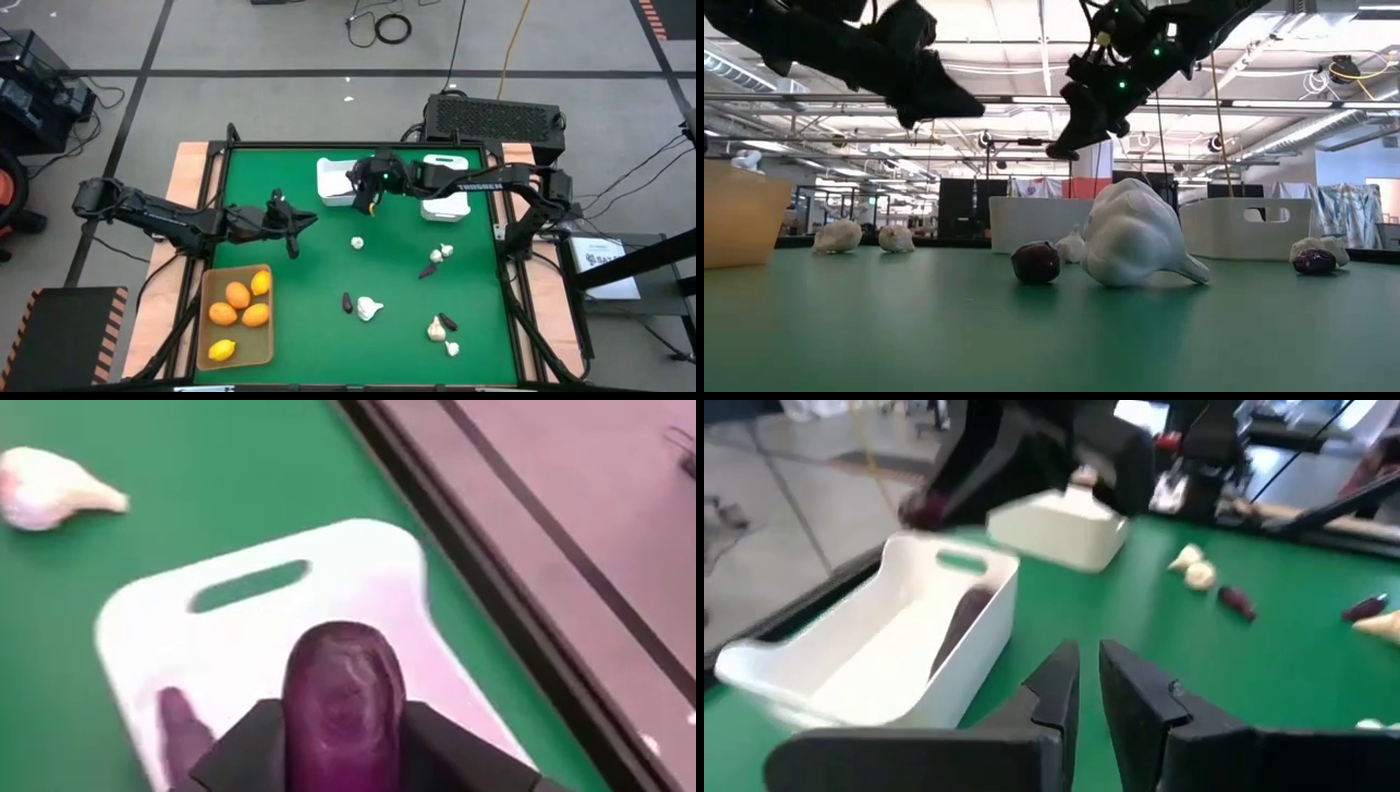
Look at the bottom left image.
How far back from the lens is the purple eggplant @ column 339, row 758?
approx. 97 mm
So is the surface at column 660, row 728 further from the camera than 680 mm, would you say? Return a boolean.
true
Distance of the surface at column 451, row 785 from the lens?
approx. 78 mm
Would you say the surface at column 489, row 544 lies more than 200 mm from where the camera is? Return a boolean.
true
How far back from the lens is the surface at column 315, row 506?
approx. 373 mm
100 mm — is the surface at column 186, row 707 closer than that to the camera? Return a boolean.
false
Now find how far the purple eggplant @ column 339, row 758 is from the surface at column 213, row 758.
approx. 27 mm
